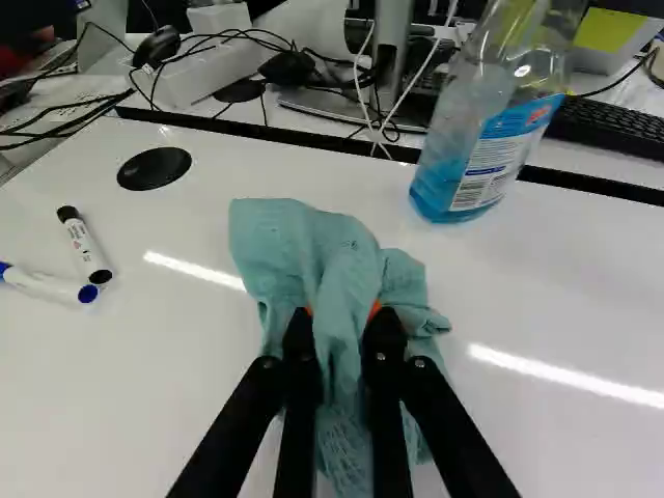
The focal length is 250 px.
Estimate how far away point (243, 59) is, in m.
0.43
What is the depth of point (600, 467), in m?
0.15
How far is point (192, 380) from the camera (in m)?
0.18
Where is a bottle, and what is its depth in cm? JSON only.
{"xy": [505, 83], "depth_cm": 16.6}
